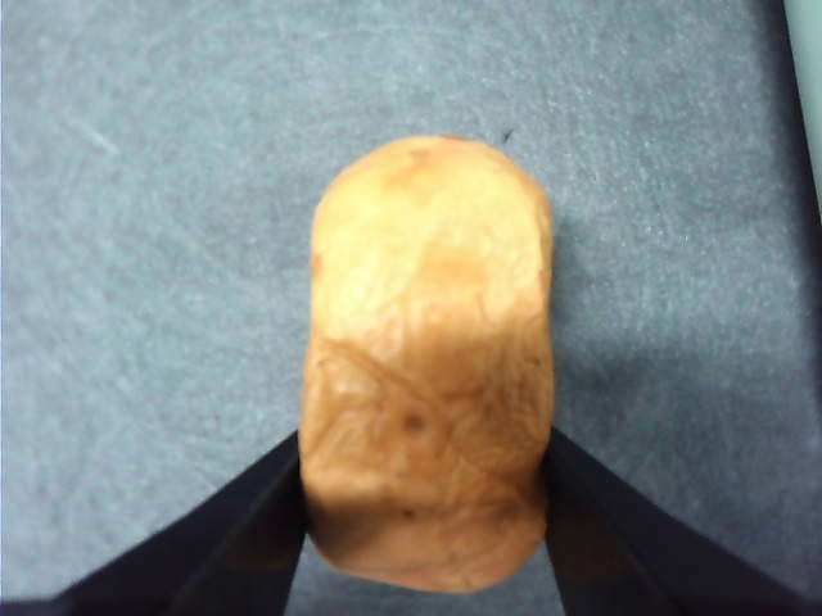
Measured along its longest side, the potato @ (429, 390) is about 8 cm.
A grasp on the potato @ (429, 390) requires a jaw opening of about 4 cm.
